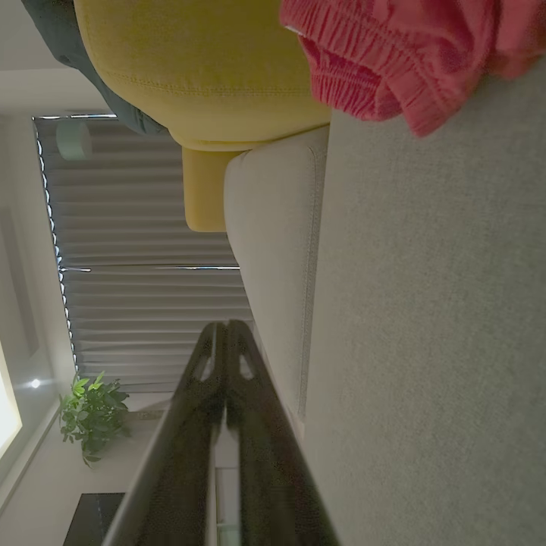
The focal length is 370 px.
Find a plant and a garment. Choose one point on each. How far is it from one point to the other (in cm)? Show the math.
Plant: at (93, 412), depth: about 350.4 cm
Garment: at (404, 53), depth: about 13.9 cm
Gap in the image plane: about 170.1 cm
Depth gap = 350.4 - 13.9 = 336.5 cm
Total distance = sqrt(gap in the image plane^2 + depth gap^2) = sqrt(170.1^2 + 336.5^2) = 377.0 cm
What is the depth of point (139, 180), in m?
3.616
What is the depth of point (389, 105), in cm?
16.1
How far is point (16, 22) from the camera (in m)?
1.540
